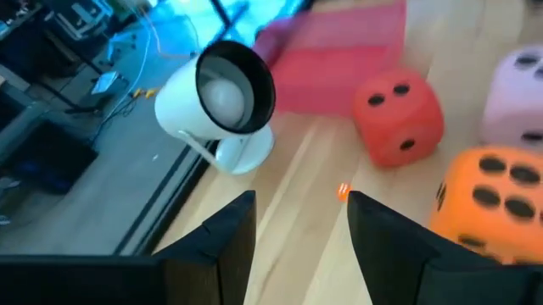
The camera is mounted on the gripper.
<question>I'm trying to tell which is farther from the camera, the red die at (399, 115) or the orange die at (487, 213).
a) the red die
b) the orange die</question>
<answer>a</answer>
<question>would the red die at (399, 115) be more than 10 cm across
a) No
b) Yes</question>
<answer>a</answer>
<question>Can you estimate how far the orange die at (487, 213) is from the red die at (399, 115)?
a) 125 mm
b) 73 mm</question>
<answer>a</answer>
